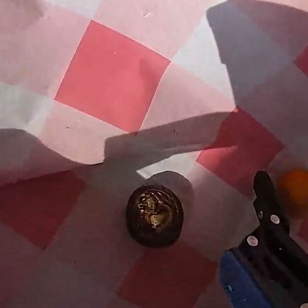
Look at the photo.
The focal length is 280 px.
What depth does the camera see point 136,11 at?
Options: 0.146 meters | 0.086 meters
0.146 meters

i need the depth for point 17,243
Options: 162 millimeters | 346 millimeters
162 millimeters

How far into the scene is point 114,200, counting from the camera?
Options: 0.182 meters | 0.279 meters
0.182 meters

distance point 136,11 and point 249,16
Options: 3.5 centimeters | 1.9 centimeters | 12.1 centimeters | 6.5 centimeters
6.5 centimeters

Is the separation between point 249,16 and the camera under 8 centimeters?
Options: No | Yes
No

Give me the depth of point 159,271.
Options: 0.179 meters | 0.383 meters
0.179 meters

